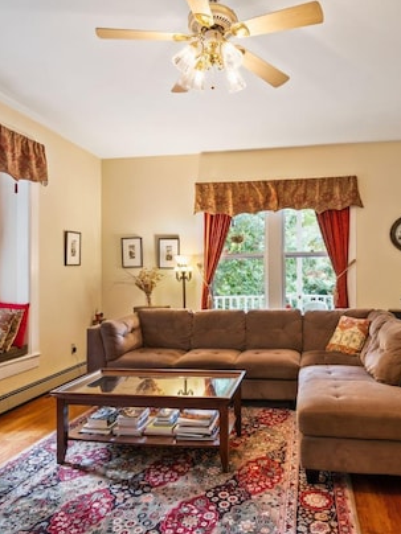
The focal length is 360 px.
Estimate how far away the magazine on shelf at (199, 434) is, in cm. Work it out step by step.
Edge pixels: (174, 434), (218, 433)
Real span ≈ 27.3 cm
Span in pixels = √((218 − 174)² + (434 − 433)²) = 44 px
Depth = focal length × real span ÷ span in pixels = 360 × 27.3 ÷ 44 = 223.4 cm
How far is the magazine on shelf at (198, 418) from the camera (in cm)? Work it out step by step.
Edge pixels: (178, 417), (218, 419)
Real span ≈ 25.6 cm
Span in pixels = √((218 − 178)² + (419 − 417)²) = 40 px
Depth = focal length × real span ÷ span in pixels = 360 × 25.6 ÷ 40 = 230.4 cm
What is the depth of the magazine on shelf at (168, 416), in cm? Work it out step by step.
Edge pixels: (154, 416), (180, 416)
Real span ≈ 17.3 cm
Span in pixels = 180 − 154 = 26 px
Depth = focal length × real span ÷ span in pixels = 360 × 17.3 ÷ 26 = 239.5 cm
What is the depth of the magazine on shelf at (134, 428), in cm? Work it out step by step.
Edge pixels: (113, 428), (148, 423)
Real span ≈ 23.2 cm
Span in pixels = √((148 − 113)² + (428 − 423)²) = 35 px
Depth = focal length × real span ÷ span in pixels = 360 × 23.2 ÷ 35 = 238.6 cm
